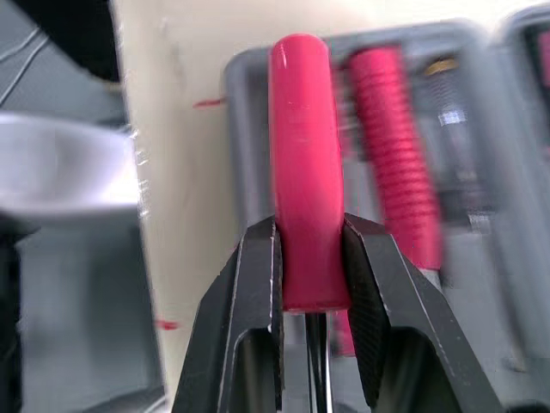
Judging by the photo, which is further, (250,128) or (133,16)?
(133,16)

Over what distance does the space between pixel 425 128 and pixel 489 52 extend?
0.140ft

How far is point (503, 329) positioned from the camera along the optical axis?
0.13 meters

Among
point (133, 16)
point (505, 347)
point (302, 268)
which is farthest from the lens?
point (133, 16)

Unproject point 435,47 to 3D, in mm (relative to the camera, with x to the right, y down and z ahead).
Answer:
(71, -71, 147)

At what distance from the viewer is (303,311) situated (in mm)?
81

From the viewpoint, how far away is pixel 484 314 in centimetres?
12.7

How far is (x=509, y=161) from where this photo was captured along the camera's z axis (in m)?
0.14

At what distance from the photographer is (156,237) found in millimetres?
162

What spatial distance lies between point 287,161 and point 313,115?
1.6 centimetres

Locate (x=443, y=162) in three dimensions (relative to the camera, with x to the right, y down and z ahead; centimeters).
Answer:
(7.2, -1.9, 14.3)

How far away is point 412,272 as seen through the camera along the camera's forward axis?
0.07 m

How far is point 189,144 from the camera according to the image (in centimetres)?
16.8

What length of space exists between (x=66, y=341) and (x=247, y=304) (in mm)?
925

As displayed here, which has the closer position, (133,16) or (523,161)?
(523,161)

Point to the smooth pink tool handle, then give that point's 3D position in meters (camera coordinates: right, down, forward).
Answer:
[302,130], at (0.007, -0.021, 0.093)

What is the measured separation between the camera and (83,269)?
80.4cm

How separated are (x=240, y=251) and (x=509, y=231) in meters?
0.12
